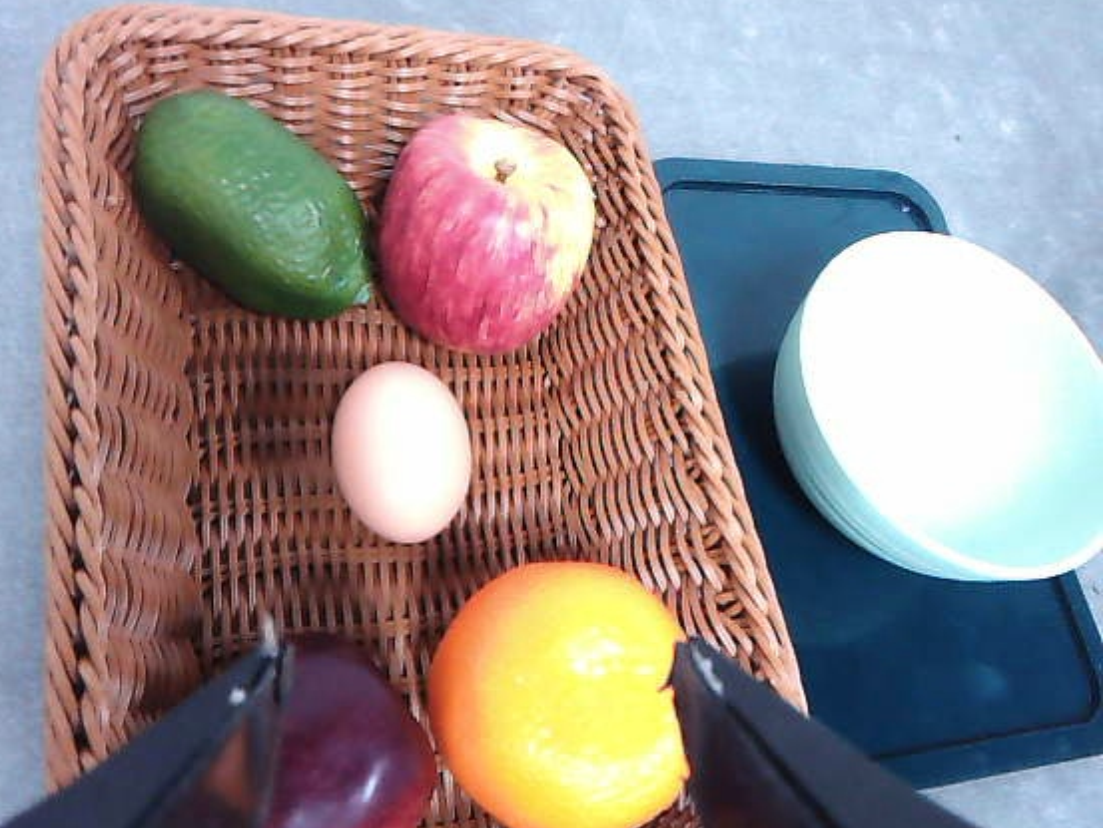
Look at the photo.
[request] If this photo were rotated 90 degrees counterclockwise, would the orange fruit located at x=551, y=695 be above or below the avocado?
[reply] above
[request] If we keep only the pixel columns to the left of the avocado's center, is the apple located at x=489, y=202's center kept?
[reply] no
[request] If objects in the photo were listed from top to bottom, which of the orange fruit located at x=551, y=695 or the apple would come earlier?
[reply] the apple
